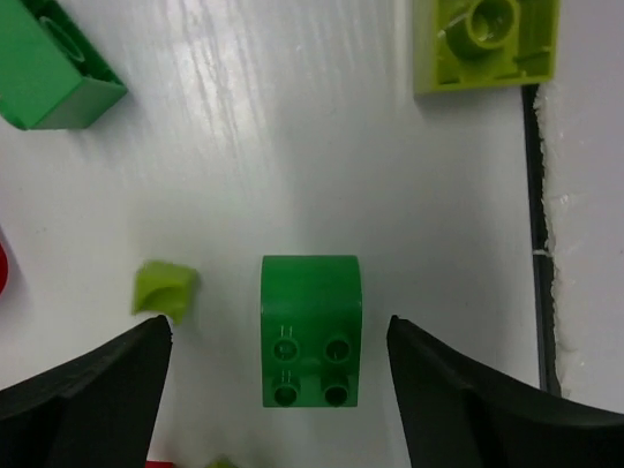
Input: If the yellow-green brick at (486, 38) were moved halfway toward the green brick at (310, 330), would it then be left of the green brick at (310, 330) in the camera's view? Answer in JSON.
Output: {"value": "no"}
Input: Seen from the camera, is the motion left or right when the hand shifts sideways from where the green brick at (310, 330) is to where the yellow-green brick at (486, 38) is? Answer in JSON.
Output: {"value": "right"}
